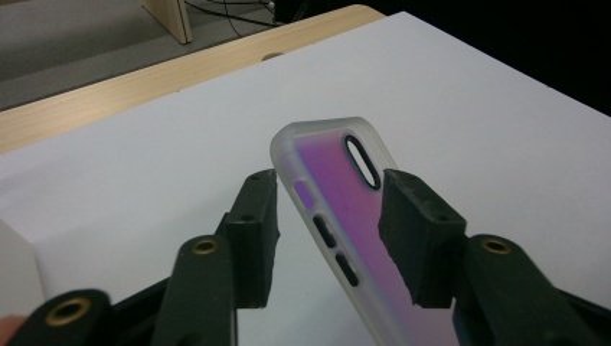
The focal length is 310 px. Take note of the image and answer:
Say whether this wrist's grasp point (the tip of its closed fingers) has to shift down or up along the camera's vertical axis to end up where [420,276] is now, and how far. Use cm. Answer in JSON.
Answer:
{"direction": "down", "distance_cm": 1.8}

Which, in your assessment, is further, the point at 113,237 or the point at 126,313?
the point at 113,237

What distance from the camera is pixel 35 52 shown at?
4.963ft

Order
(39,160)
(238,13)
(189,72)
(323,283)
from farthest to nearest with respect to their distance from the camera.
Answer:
(238,13)
(189,72)
(39,160)
(323,283)

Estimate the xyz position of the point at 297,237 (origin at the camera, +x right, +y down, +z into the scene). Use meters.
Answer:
(-0.006, 0.051, 0.251)

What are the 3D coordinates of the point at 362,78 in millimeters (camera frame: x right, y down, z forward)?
(71, -119, 390)

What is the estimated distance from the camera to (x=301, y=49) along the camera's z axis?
16.72 inches

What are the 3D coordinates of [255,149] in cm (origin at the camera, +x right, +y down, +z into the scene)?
(-4.8, -2.4, 30.6)

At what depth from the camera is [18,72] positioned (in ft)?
4.616

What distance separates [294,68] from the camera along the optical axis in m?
0.395

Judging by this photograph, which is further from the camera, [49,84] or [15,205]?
[49,84]

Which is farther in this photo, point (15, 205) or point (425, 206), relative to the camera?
point (15, 205)

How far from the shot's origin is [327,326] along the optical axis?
210 millimetres

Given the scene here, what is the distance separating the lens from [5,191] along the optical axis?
0.832 ft

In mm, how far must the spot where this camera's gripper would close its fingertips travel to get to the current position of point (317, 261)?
139

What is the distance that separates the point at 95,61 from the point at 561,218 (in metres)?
1.834

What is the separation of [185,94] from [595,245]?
1.368 feet

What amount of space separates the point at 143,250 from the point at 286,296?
11.2 cm

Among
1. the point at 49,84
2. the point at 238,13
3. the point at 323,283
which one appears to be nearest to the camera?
the point at 323,283

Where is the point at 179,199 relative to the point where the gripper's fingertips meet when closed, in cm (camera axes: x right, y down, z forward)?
(-11.6, 1.5, 15.0)

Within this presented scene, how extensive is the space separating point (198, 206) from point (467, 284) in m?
0.230

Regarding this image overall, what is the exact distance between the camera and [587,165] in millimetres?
315

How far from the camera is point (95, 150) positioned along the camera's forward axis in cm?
29.0

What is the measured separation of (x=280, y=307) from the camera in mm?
215

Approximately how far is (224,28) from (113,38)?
0.576 meters

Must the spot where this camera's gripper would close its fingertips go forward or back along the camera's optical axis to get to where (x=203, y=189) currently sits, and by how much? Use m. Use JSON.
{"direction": "forward", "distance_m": 0.158}

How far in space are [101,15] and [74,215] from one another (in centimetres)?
203.9
